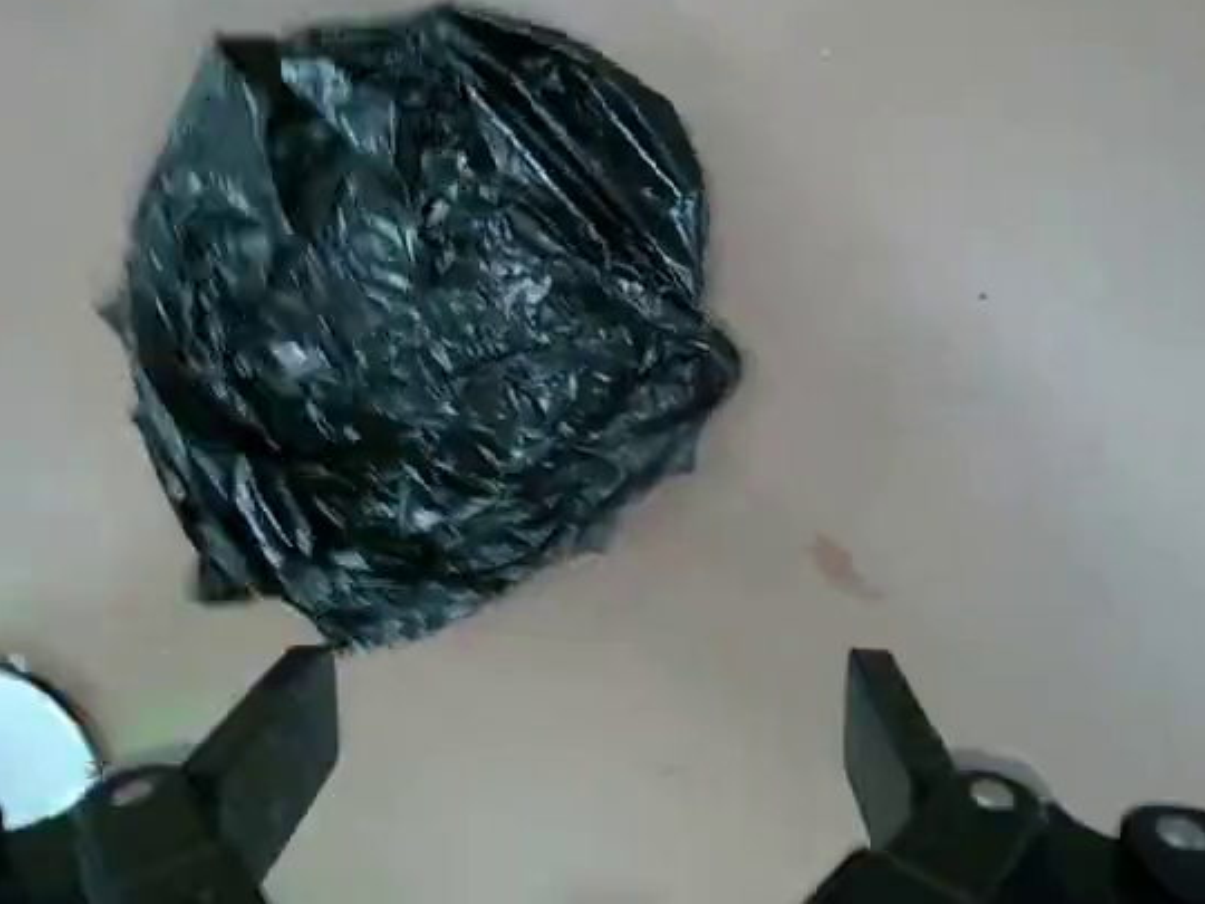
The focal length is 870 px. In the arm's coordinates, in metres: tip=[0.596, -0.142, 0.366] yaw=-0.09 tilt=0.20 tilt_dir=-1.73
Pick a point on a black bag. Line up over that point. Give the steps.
Black bag: pixel (411, 324)
Going straight down, the gripper lands at: (644, 280)
Gap right in the image ≈ -0.137 m
Gap up in the image ≈ -0.031 m
Image right, in the arm's axes = (cos(yaw), sin(yaw)) = (cos(-0.09), sin(-0.09)) = (0.996, -0.090)
Image up, in the arm's axes = (-sin(yaw), cos(yaw)) = (0.090, 0.996)
Move = gap right × image right + gap up × image up = -0.137 × (0.996, -0.090) + (-0.031) × (0.090, 0.996) = (-0.139, -0.019) m
Goal = tip + move = (0.596, -0.142) + (-0.139, -0.019) = (0.457, -0.161) m
Distance to move = √((-0.139)² + (-0.019)²) = 0.140 m
Lined up before the move (within 0.02 m)? 0.140 ≥ 0.02, so no
